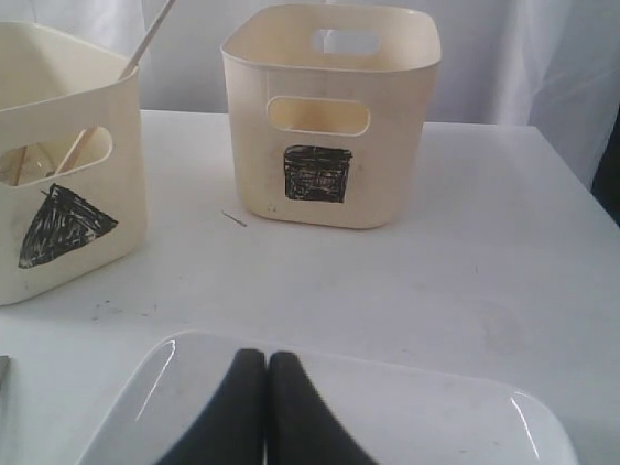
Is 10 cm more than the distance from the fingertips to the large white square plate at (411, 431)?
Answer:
No
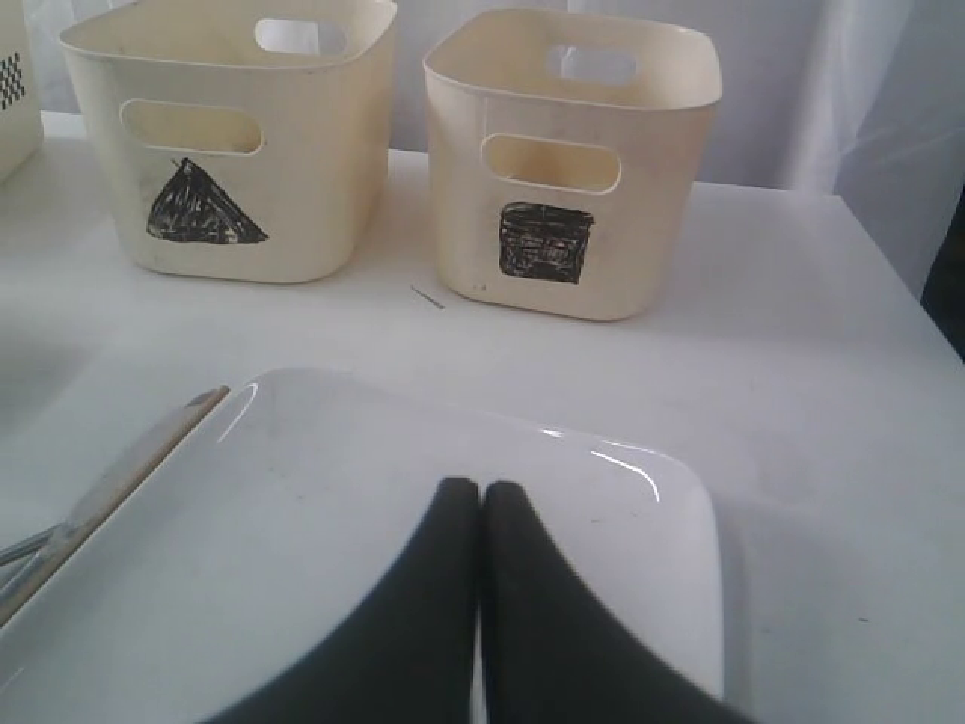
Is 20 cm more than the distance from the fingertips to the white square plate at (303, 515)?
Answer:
No
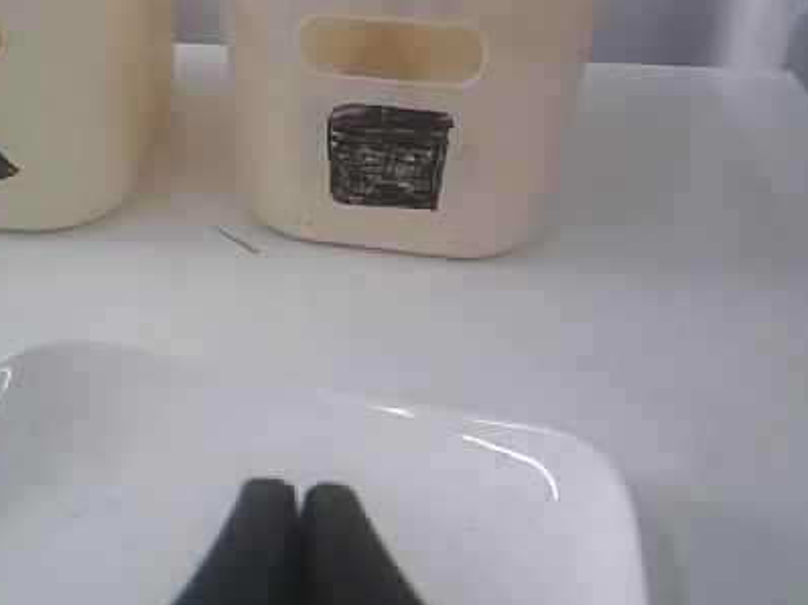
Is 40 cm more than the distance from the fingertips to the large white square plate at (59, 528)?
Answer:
Yes
